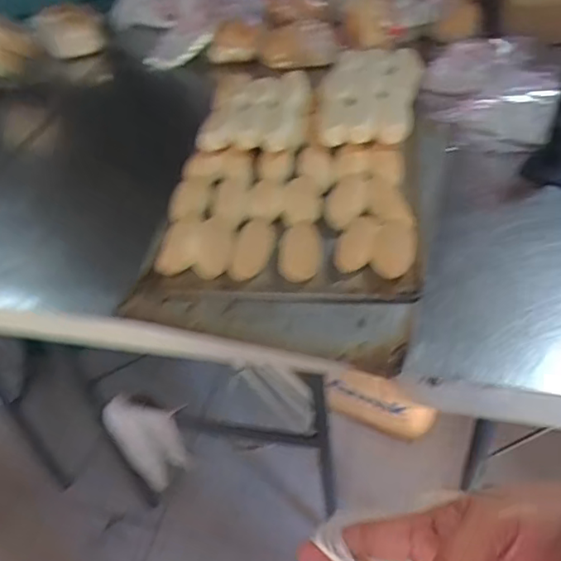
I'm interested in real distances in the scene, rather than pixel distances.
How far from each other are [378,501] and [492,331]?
60.0cm

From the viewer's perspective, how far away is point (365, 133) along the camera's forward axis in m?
0.78

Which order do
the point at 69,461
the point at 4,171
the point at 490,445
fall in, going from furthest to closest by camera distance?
the point at 69,461
the point at 4,171
the point at 490,445

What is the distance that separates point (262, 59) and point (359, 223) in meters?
0.57

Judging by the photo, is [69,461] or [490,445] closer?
[490,445]

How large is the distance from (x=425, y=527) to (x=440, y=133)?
2.144 ft

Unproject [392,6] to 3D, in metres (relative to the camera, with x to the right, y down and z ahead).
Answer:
(0.206, -0.504, 1.081)

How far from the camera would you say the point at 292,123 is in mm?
818

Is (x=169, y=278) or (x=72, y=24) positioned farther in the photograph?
(x=72, y=24)

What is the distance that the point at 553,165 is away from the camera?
76.1cm

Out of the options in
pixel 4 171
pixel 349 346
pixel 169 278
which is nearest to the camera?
pixel 349 346

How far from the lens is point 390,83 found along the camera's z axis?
2.848 feet

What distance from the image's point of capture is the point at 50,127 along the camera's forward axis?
3.671 feet

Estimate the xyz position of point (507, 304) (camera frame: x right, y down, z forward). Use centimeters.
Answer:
(23.9, 2.6, 62.0)

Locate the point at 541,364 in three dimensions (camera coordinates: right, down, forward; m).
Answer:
(0.246, 0.079, 0.555)

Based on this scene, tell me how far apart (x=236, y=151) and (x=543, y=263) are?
428mm

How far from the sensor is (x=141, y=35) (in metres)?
1.38

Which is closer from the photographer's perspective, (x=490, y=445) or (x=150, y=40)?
(x=490, y=445)

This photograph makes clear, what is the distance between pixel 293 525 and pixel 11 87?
3.341 ft

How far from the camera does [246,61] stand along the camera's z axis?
3.716 feet

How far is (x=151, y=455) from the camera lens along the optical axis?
104.9 cm

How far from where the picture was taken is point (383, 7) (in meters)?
1.08

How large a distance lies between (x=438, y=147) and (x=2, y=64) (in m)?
0.88
